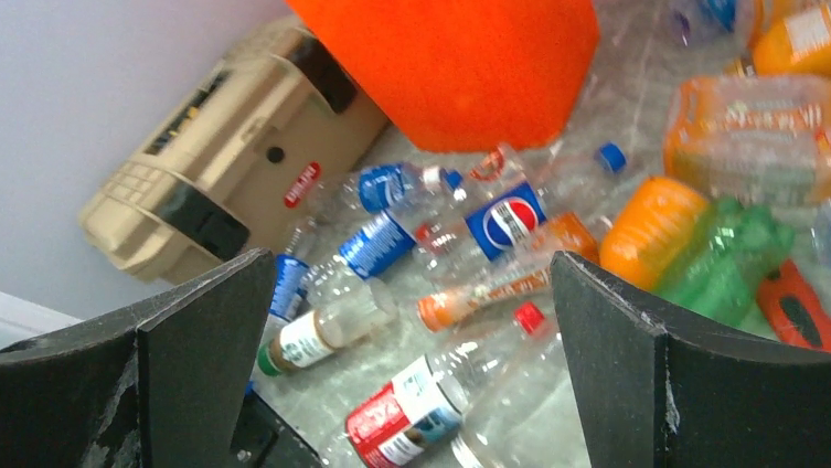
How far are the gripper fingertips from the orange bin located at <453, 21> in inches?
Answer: I'd put it at 14.5 inches.
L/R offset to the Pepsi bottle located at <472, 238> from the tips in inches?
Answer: It's 1.8 inches to the right.
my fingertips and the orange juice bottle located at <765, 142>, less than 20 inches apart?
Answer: yes
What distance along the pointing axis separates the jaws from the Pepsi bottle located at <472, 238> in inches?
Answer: About 7.9 inches along the axis.
